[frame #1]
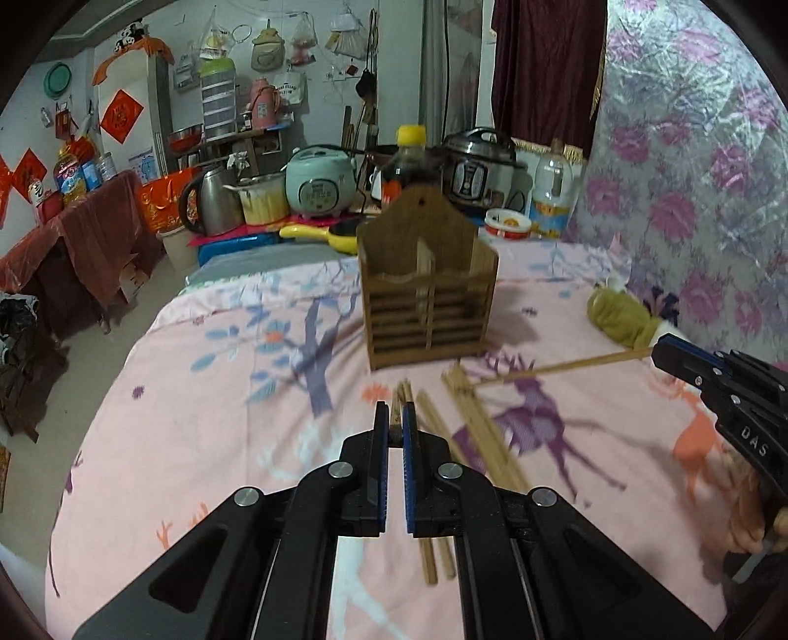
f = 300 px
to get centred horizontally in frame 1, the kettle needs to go right.
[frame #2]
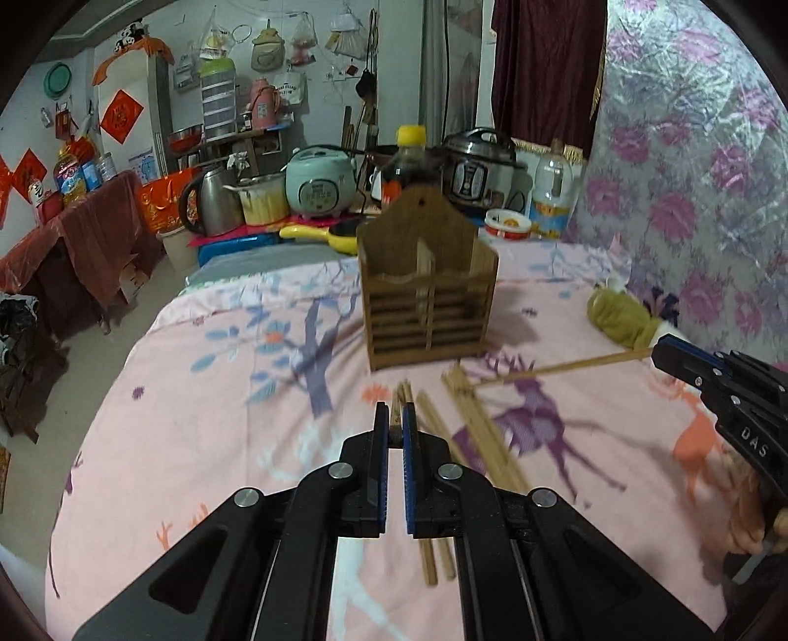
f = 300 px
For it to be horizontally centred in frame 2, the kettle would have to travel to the right.
